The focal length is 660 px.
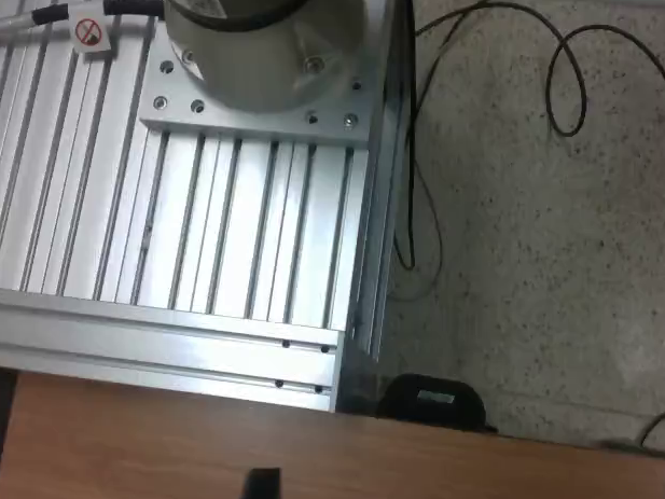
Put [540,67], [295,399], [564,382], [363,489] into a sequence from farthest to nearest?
[540,67]
[564,382]
[363,489]
[295,399]

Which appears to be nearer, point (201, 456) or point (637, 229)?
point (201, 456)

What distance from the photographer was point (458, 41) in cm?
139.2

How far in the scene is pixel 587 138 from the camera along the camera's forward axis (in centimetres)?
131.8

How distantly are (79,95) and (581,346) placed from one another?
3.298 ft

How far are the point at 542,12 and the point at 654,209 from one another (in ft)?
1.53

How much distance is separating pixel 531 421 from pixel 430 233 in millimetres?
401

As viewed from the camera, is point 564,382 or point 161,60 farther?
point 564,382

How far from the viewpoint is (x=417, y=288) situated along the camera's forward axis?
1292 millimetres

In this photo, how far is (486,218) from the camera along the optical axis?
130.7 centimetres

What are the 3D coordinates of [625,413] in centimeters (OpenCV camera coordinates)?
(53.1, 29.7, 120.3)

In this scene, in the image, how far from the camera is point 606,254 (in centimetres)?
126.6

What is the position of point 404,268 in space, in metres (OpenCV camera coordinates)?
(0.143, 0.039, 1.303)

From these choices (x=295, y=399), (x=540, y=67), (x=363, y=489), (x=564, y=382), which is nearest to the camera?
(x=295, y=399)

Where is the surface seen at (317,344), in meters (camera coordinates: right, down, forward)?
(-0.011, 0.071, 0.488)

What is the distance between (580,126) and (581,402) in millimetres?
538

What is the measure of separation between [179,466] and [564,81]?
1128 mm

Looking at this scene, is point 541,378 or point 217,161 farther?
point 541,378

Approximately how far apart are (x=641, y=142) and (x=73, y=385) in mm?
1154

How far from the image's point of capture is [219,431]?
0.54m

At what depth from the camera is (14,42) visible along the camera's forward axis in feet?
1.90

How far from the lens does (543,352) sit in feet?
4.07

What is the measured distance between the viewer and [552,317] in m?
1.25
